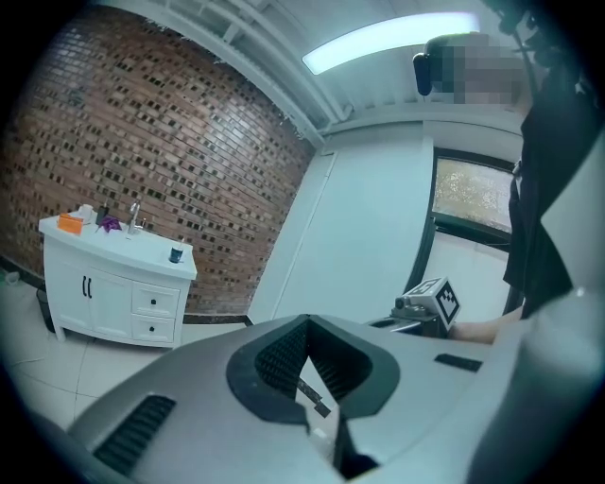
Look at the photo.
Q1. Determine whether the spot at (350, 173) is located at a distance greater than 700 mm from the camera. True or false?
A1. True

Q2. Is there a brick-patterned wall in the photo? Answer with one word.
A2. Yes

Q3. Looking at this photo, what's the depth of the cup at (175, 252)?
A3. 714 mm

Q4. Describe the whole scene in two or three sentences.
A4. A wide-angle view shows a room with a patterned brown wall, pale tiled floor and a bright ceiling light. A white sink cabinet with a few small items on top stands on the left, while a person in dark clothing with a blurred face is on the right. A grey device with a dark opening fills the foreground, and a cube with black-and-white markers is beside it.

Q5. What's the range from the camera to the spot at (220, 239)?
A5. 1249 mm

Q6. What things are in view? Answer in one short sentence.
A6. A white vanity cabinet with a faucet, an orange item, a purple item and a dark cup on top, a door, a ceiling light, a person, and a gripper with a marker cube nearby are in view.

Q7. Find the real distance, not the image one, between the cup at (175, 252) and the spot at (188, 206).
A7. 475 mm

